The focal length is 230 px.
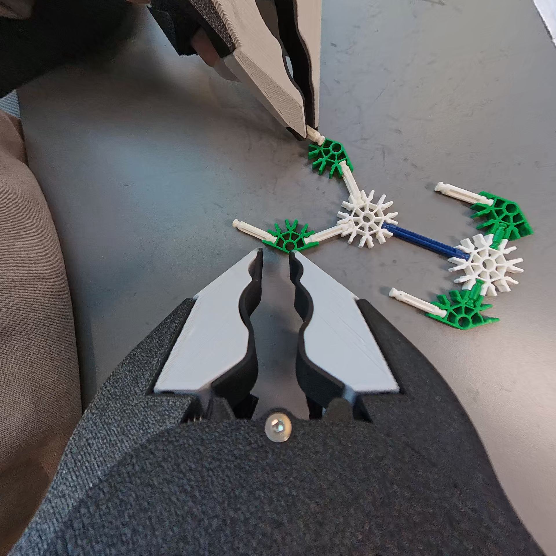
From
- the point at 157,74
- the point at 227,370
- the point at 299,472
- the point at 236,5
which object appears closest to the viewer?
the point at 299,472

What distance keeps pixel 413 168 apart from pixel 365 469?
0.574 ft

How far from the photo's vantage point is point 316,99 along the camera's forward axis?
0.143 metres

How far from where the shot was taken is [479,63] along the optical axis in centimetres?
16.0

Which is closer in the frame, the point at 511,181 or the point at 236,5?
the point at 236,5

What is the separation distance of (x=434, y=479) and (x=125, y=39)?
0.323 metres

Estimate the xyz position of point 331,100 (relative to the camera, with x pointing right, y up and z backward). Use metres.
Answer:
(0.039, 0.129, -0.170)

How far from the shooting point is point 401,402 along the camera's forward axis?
6.1 centimetres

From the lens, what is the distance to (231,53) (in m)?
0.111

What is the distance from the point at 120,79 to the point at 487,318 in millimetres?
322

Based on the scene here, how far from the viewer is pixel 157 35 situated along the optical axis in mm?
193

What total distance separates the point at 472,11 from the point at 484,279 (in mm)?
191

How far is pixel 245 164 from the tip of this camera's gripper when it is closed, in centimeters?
7.6

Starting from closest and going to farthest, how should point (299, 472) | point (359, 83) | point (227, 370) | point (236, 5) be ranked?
1. point (299, 472)
2. point (227, 370)
3. point (236, 5)
4. point (359, 83)

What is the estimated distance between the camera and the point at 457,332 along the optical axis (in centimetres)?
14.4

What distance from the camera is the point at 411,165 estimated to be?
0.158 meters

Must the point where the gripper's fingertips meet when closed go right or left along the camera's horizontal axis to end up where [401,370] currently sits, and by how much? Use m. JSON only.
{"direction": "right", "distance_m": 0.036}

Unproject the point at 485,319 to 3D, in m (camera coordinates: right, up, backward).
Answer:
(0.124, -0.025, -0.140)

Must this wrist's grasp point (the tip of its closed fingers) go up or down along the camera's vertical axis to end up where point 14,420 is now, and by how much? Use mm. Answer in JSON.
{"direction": "down", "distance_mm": 92}

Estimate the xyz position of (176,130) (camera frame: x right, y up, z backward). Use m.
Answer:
(-0.079, 0.115, -0.182)

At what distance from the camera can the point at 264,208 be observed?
167mm

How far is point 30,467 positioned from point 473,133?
13.62 inches

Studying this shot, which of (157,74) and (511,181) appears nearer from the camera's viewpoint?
(511,181)

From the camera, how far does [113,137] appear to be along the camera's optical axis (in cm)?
18.8

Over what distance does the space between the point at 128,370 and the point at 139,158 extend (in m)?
0.179

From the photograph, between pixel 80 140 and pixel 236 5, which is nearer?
pixel 236 5

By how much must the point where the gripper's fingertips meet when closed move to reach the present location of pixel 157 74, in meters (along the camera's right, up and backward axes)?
(-0.097, 0.151, -0.036)
